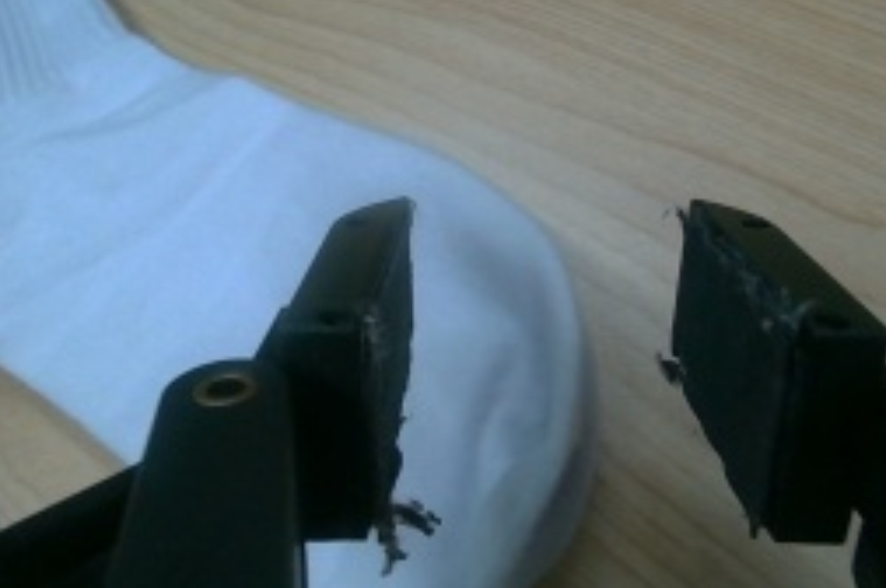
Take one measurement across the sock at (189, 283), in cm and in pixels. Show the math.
Real size ≈ 8.1 cm
Edge pixels: (88, 424), (313, 112)
Size in the image = √((313 − 88)² + (424 − 112)²) = 385 px
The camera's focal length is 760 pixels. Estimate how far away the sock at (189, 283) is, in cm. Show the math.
Distance from the camera = focal length × real size ÷ size in the image = 760 × 8.1 ÷ 385 = 16.0 cm
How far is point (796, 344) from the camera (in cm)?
7.0
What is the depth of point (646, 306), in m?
0.151
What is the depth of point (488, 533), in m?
0.128
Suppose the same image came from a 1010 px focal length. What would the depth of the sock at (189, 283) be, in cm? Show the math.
Distance from the camera = focal length × real size ÷ size in the image = 1010 × 8.1 ÷ 385 = 21.2 cm
